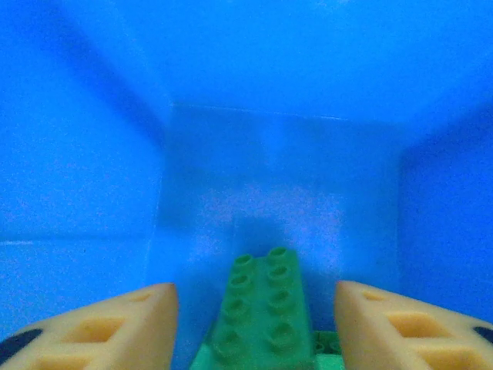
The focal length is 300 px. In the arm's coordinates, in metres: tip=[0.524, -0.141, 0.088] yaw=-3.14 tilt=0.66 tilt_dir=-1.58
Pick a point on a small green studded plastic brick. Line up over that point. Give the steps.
Small green studded plastic brick: at (263, 331)
Spot straight below the gripper: (254, 297)
Gap right in the image: about 0.003 m
Gap up in the image: about -0.008 m
Image right, in the arm's axes = (cos(yaw), sin(yaw)) = (cos(-3.14), sin(-3.14)) = (-1.000, -0.002)
Image up, in the arm's axes = (-sin(yaw), cos(yaw)) = (0.002, -1.000)
Move = gap right * image right + gap up * image up = 0.003 * (-1.000, -0.002) + (-0.008) * (0.002, -1.000) = (-0.003, 0.008) m
New position = tip + move = (0.524, -0.141) + (-0.003, 0.008) = (0.521, -0.133) m
Distance to move = sqrt((-0.003)^2 + 0.008^2) = 0.009 m
Lined up already (within 0.02 m)? 0.009 < 0.02, so yes
